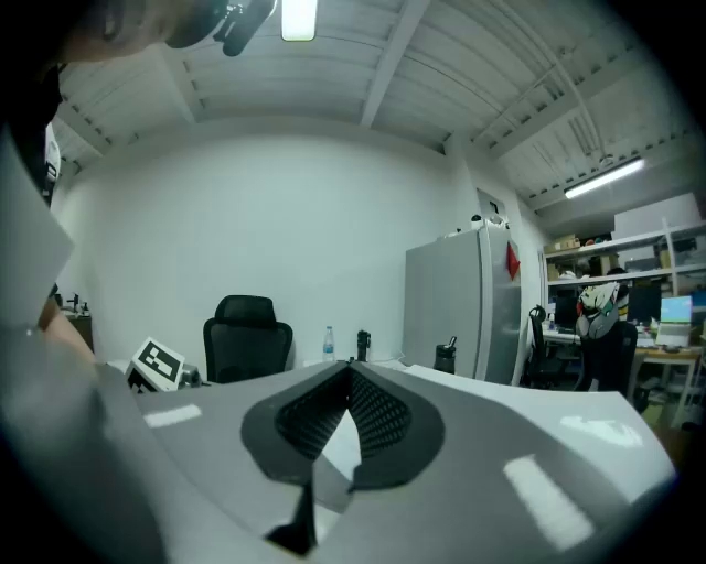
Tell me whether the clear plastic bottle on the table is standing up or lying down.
The clear plastic bottle is standing upright.
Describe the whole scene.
A wide fisheye view shows a workspace with white walls and a beamed ceiling, with a dark gripper in the foreground over a pale table. A black office chair stands by the far wall, and a tall grey cabinet stands to its right. Part of a person shows at the left, and cluttered shelves and desks fill the right side.
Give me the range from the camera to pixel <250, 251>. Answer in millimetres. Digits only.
957
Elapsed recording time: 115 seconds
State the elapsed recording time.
The elapsed recording time is 115 seconds.
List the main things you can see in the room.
In view are an office chair, a plastic bottle, a tall grey cabinet, a block with black and white markers, shelves, a lit screen and ceiling lights.
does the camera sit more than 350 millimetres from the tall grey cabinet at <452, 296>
Yes
